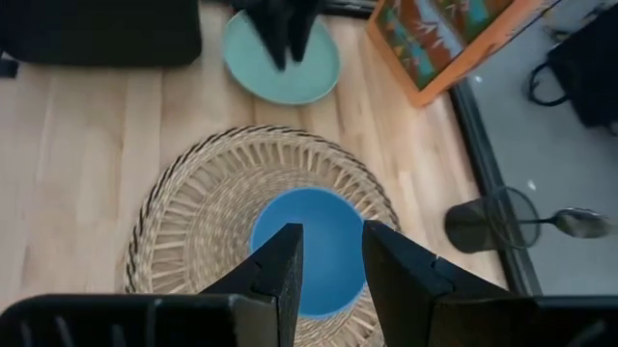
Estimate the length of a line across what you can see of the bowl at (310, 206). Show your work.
Actual span ≈ 15.6 cm
Edges: (278, 195), (356, 300)
Span in the image = √((356 - 278)² + (300 - 195)²) = 131 px
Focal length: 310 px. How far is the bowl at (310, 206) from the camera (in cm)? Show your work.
Distance = focal length × actual span / span in the image = 310 × 15.6 / 131 = 36.9 cm
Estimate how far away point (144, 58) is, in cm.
43.4
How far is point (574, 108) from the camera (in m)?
2.12
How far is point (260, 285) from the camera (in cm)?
6.0
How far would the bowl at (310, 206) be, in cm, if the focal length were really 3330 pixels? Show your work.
Distance = focal length × actual span / span in the image = 3330 × 15.6 / 131 = 396.5 cm
